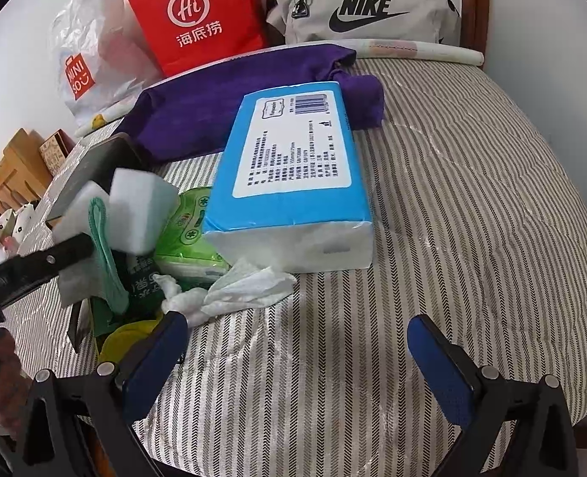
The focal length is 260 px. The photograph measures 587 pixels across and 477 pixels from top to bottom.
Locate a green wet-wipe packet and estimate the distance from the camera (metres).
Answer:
(190, 236), 0.160 metres

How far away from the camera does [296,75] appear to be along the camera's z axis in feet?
1.03

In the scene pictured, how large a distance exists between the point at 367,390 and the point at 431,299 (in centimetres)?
6.9

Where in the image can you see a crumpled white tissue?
[232, 287]

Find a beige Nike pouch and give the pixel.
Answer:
[359, 7]

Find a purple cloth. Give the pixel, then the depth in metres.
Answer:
[216,105], 0.323 metres

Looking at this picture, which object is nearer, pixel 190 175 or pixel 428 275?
pixel 428 275

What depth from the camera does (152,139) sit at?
252 mm

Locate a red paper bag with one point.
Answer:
(199, 16)

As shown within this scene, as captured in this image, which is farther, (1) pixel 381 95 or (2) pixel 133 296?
(1) pixel 381 95

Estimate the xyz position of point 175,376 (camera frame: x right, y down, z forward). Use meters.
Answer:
(-0.082, 0.096, 0.149)

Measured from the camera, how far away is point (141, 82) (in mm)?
414

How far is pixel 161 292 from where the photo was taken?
15.8 cm

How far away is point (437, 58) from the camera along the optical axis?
0.32m

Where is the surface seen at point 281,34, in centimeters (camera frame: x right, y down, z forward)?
(-2.6, -41.4, 41.0)

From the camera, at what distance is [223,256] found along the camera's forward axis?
0.495ft

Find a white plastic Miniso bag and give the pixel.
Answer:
[84,71]

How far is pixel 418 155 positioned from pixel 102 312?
0.30m

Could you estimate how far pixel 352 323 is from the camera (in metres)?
0.15

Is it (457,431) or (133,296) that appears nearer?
(457,431)

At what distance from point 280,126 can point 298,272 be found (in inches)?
3.89

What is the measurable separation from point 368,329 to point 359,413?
0.05 m

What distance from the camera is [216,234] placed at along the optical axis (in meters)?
0.13
